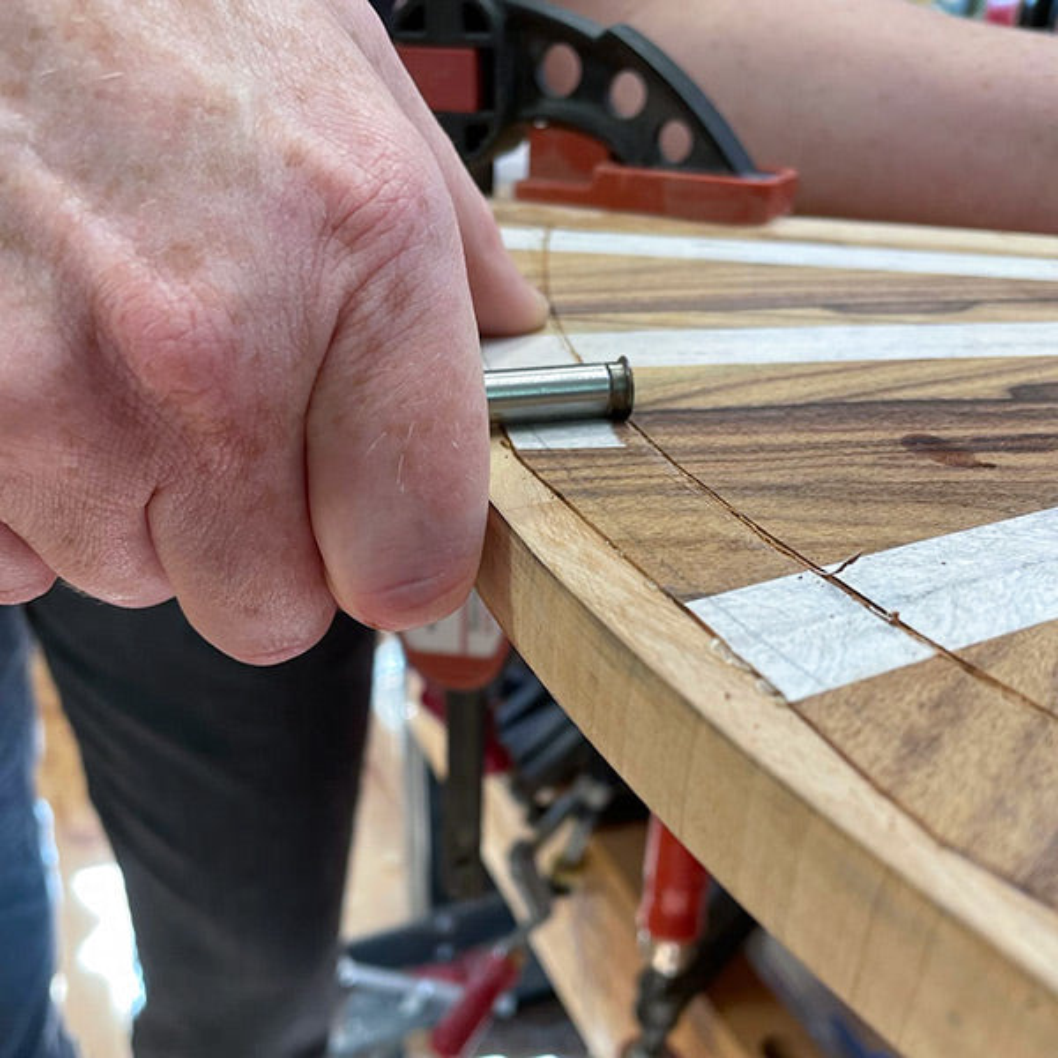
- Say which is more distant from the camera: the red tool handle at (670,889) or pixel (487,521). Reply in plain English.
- It's the red tool handle at (670,889).
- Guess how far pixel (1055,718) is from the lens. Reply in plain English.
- 0.363 m, roughly.
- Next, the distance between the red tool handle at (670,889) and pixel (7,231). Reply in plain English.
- That's roughly 0.473 m.
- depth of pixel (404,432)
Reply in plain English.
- Pixel (404,432) sits about 0.410 m away.
